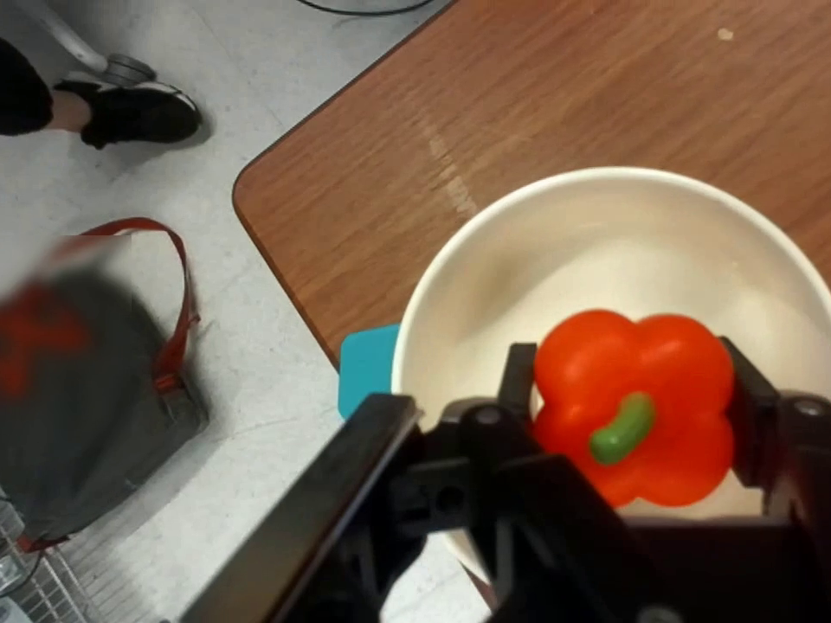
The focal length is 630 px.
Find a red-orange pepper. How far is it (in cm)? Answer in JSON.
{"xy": [632, 377], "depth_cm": 13.6}
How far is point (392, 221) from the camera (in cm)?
23.9
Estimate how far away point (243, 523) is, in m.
1.019
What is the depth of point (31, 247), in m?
1.080
